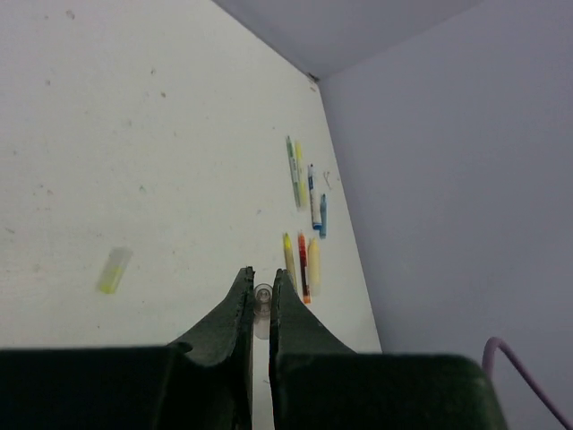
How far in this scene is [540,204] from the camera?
691 mm

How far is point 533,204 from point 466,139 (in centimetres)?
18.9

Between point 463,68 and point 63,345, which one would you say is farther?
point 463,68

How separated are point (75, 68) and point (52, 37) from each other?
2.8 centimetres

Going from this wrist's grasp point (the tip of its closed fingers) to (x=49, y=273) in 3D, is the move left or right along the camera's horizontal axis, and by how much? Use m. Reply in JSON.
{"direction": "left", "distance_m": 0.167}

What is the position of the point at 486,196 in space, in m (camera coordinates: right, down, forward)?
(0.415, -0.045, 0.739)

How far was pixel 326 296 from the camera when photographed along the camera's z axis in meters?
0.624

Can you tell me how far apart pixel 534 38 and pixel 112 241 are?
0.852 meters

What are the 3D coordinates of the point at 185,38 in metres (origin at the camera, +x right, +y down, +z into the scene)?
(-0.141, -0.236, 0.457)

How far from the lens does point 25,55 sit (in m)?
0.273

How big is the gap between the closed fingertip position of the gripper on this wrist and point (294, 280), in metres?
0.389

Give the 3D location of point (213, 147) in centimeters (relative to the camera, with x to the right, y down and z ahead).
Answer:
(-10.2, -9.1, 45.2)

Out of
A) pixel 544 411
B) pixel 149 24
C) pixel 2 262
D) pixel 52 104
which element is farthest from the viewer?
pixel 544 411

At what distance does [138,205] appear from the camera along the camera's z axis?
330mm

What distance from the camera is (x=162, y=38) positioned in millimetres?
418

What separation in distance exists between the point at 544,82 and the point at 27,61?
0.840 meters

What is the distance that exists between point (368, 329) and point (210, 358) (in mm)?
751

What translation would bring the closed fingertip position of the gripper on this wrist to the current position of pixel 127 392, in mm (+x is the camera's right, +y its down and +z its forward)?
(-6, -9, -118)

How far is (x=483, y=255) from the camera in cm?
74.0

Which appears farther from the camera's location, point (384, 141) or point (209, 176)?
point (384, 141)

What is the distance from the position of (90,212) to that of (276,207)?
0.979 ft

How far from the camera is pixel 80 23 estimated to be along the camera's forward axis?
12.72 inches

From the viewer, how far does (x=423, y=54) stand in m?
0.807

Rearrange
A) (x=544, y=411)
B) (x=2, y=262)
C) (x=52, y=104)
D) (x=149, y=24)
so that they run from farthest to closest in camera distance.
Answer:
(x=544, y=411)
(x=149, y=24)
(x=52, y=104)
(x=2, y=262)

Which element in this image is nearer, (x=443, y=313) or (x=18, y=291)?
(x=18, y=291)

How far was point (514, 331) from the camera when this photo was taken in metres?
0.710

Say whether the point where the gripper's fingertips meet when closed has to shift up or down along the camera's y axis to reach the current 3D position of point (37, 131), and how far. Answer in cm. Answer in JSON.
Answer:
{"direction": "up", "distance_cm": 9.1}
